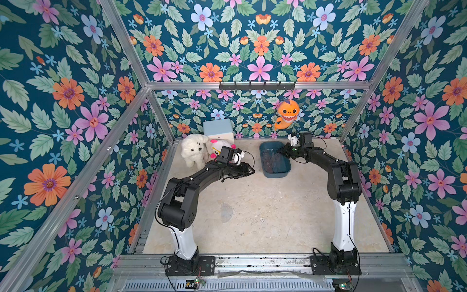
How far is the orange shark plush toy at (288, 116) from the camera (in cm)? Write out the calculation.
Edges: (279, 114), (296, 117)
Actual size ≈ 10.1 cm
Apparent size = √((296 − 279)² + (117 − 114)²) = 17 px
Focal length ≈ 180 px
Depth = focal length × actual size ÷ apparent size = 180 × 10.1 ÷ 17 = 106.9 cm
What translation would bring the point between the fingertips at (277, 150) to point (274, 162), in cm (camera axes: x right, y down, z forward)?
-0.6, 7.2, 4.5
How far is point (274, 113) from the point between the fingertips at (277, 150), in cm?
24.3
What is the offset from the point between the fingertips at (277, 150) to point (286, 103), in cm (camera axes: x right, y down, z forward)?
4.0, -25.9, -7.3
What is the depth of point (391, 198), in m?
0.859
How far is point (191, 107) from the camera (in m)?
1.080
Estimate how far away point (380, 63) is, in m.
0.873
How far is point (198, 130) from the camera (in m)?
1.214
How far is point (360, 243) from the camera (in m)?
0.815
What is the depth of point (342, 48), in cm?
82.4
